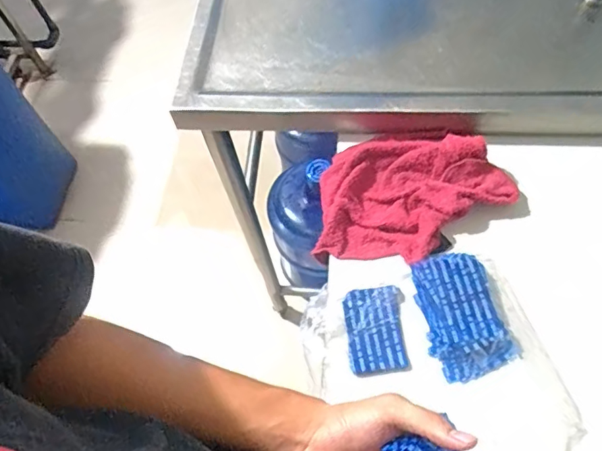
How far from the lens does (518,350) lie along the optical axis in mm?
487

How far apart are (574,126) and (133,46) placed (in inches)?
68.15

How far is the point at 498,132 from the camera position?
1.928ft

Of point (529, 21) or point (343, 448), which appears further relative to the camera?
point (529, 21)

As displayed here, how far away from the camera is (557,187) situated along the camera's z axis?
57.2 centimetres

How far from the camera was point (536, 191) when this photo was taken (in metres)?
0.571

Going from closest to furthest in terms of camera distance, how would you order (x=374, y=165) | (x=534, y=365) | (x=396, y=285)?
(x=534, y=365) < (x=396, y=285) < (x=374, y=165)

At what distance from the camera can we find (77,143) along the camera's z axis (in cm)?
177.8

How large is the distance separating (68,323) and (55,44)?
1.871 meters

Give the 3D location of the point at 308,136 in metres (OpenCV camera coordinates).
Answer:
(0.020, -0.225, 1.263)

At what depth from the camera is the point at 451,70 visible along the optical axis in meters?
0.623

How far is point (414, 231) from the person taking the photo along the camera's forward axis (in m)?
0.549

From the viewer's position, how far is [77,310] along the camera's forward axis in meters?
0.339

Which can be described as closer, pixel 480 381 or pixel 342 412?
pixel 342 412

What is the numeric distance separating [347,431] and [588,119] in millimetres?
456

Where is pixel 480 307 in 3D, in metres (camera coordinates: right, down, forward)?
(0.177, 0.081, 0.490)

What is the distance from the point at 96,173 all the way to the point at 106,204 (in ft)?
0.394

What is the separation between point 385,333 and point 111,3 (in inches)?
81.72

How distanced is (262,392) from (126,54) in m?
1.827

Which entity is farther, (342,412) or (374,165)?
(374,165)

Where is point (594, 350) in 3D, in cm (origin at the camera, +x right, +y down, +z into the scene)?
(30.1, 12.9, 51.2)

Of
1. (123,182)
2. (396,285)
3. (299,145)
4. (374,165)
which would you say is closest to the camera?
(396,285)

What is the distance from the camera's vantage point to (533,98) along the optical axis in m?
0.573
